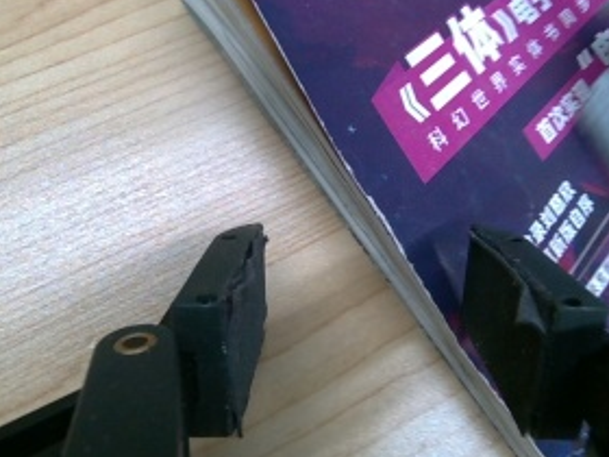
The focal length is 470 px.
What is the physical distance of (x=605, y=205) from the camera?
0.408 ft

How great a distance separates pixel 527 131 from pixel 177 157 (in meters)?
0.093

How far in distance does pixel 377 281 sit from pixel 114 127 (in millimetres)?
76

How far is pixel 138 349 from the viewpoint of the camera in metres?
0.066

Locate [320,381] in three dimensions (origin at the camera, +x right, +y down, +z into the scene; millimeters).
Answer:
(4, 36, 110)

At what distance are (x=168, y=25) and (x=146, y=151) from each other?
0.037 m

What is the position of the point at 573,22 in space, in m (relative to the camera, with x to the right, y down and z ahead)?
(0.080, -0.061, 0.138)

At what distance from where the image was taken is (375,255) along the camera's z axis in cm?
11.9

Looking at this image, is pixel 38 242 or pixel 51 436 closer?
pixel 51 436

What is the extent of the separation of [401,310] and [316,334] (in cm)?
2.3

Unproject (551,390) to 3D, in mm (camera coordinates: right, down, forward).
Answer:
(37, 24, 69)

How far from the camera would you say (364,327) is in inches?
4.53

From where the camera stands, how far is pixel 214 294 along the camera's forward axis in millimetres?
70

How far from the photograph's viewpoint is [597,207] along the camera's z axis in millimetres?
122

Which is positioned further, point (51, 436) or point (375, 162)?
point (375, 162)

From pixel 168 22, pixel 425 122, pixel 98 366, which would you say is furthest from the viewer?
pixel 168 22

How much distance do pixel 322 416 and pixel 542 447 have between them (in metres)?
0.046

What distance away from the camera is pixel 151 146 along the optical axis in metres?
0.118

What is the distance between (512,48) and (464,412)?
0.304ft

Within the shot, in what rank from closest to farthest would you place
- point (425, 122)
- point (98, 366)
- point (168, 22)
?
point (98, 366)
point (425, 122)
point (168, 22)

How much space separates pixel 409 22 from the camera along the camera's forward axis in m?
0.118

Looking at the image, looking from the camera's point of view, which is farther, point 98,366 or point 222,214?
point 222,214

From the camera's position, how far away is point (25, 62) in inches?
4.68
